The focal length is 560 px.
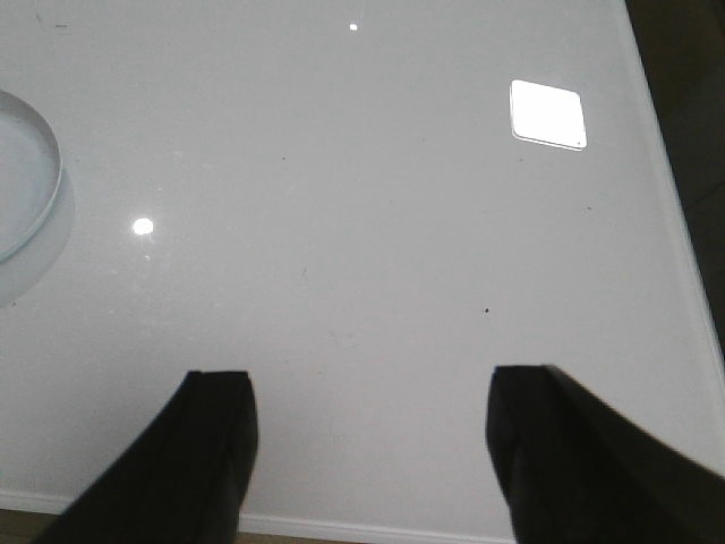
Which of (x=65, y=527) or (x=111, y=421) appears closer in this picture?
(x=65, y=527)

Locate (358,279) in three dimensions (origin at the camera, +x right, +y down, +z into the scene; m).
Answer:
(0.000, 0.016, 0.443)

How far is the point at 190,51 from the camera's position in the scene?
0.528 m

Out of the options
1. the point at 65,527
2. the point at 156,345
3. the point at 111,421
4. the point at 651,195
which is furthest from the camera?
the point at 651,195

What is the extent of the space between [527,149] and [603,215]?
0.096 meters

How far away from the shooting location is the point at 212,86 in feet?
1.680

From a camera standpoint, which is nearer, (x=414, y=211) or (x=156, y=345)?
(x=156, y=345)

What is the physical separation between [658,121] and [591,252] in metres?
0.216

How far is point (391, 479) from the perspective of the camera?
0.374 meters

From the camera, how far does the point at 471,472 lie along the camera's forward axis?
38.7 cm

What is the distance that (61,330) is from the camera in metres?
0.381

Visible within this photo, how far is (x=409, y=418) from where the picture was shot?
1.300ft

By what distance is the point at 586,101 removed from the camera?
1.973 ft

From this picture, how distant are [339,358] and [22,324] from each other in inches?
8.48

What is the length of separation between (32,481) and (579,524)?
354mm

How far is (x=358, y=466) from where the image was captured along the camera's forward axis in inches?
14.74

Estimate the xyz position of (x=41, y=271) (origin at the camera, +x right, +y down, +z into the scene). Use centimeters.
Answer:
(-22.4, 0.9, 39.8)

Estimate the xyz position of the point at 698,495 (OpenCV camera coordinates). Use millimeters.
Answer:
(43, 30, 71)

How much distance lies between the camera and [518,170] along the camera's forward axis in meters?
0.534

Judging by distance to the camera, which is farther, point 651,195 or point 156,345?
point 651,195

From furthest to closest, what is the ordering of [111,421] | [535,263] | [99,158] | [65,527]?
[535,263], [99,158], [111,421], [65,527]

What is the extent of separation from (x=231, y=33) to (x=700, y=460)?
54.9cm

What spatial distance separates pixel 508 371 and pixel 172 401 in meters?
0.063
